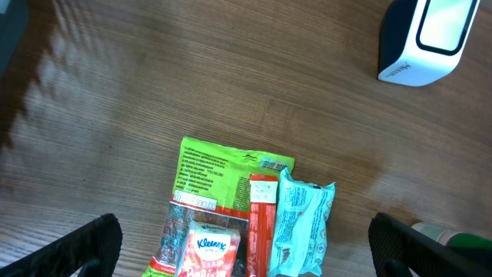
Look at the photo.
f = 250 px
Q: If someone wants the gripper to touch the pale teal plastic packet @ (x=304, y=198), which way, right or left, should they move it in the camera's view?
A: right
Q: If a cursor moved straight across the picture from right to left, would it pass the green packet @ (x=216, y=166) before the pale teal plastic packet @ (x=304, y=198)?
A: no
